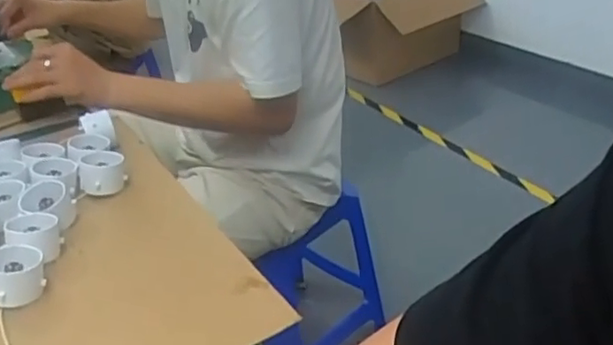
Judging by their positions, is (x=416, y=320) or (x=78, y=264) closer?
(x=416, y=320)

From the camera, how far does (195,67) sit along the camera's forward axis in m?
0.998

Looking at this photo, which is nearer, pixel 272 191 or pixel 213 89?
pixel 213 89

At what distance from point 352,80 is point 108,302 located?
1.974m

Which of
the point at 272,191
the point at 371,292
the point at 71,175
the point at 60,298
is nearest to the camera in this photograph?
the point at 60,298

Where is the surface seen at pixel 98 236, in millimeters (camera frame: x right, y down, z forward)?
(-213, 66, 627)

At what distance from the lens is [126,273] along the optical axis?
1.918 feet

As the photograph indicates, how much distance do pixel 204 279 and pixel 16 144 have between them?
13.52 inches

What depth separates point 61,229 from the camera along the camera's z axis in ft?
2.096

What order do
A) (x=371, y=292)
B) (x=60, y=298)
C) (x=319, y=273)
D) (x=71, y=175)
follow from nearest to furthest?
(x=60, y=298)
(x=71, y=175)
(x=371, y=292)
(x=319, y=273)

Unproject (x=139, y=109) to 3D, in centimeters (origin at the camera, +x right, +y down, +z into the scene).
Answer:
(-25.8, -9.8, 94.5)

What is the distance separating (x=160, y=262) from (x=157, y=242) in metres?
0.027

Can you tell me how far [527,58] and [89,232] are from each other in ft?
8.032

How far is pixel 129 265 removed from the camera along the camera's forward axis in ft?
1.939

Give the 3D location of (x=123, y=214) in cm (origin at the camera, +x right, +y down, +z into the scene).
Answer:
(-19.7, 4.5, 66.1)

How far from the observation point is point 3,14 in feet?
3.528

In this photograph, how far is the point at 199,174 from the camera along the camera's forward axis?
1034 millimetres

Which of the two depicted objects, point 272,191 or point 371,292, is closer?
point 272,191

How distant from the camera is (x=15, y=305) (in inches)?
21.27

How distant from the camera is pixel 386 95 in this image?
2519mm

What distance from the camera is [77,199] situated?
0.687 metres

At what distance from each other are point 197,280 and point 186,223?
0.094 m

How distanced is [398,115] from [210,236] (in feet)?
6.217
